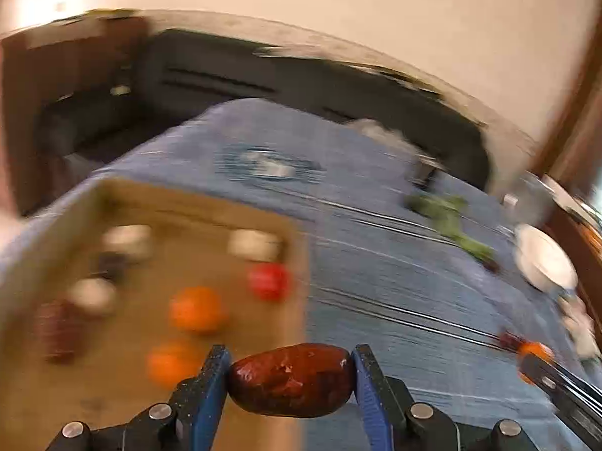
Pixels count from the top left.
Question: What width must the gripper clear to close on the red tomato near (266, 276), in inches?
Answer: 1.2 in

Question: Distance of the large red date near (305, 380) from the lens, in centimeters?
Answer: 10.3 cm

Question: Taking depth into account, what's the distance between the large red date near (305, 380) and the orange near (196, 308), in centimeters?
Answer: 11.5 cm

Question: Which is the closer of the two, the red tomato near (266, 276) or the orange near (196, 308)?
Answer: the orange

